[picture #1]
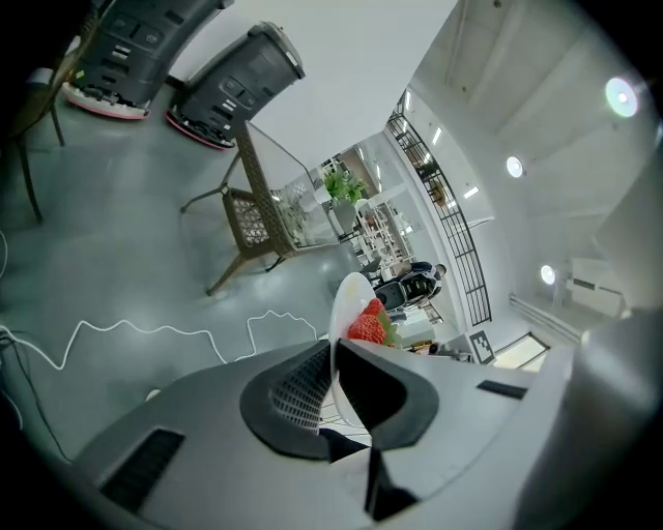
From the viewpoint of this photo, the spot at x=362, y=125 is 248 centimetres away.
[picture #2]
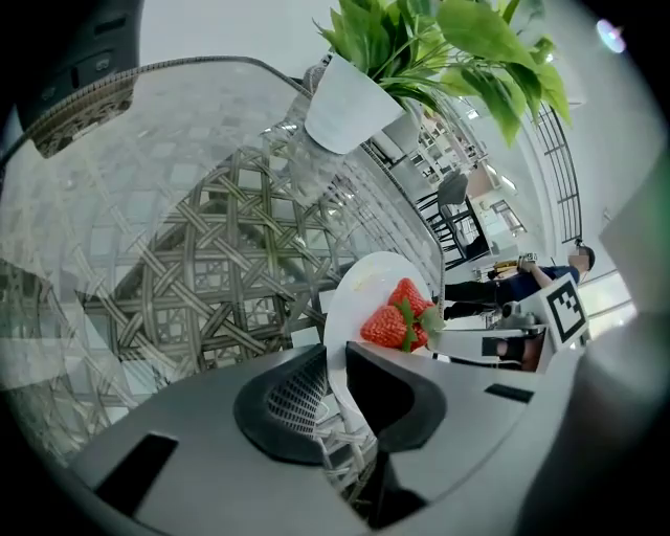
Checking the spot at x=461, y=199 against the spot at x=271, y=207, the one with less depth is the spot at x=271, y=207.
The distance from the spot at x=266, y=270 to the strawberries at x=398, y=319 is 12 centimetres.
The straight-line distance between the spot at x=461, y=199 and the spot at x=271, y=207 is 179 centimetres.
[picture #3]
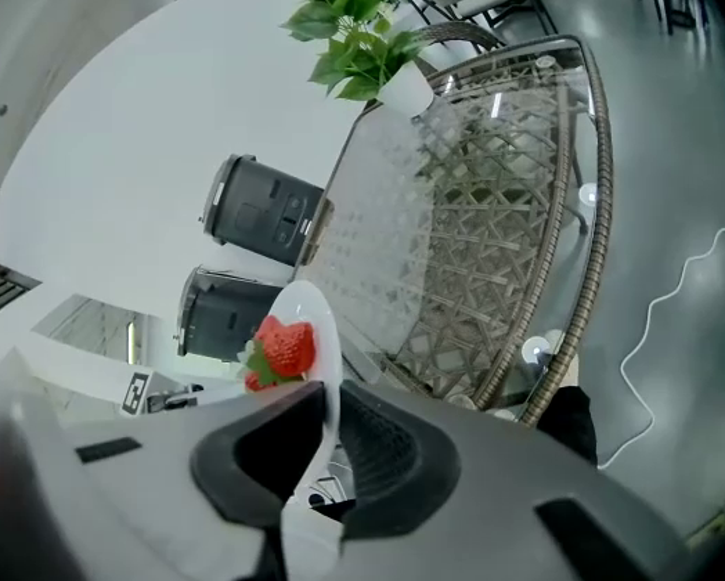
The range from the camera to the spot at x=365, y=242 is 41 centimetres.
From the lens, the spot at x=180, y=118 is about 95 centimetres away.
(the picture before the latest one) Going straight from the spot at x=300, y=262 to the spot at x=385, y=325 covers 9 centimetres.
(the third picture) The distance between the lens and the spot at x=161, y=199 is 114 centimetres.
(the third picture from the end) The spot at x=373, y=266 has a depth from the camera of 252 centimetres.
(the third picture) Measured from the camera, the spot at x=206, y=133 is 110 centimetres away.
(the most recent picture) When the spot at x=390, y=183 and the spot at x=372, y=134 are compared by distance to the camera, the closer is the spot at x=390, y=183.
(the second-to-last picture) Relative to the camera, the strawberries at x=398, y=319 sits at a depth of 13 centimetres.
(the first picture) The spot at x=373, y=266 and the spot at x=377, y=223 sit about 280 centimetres from each other.
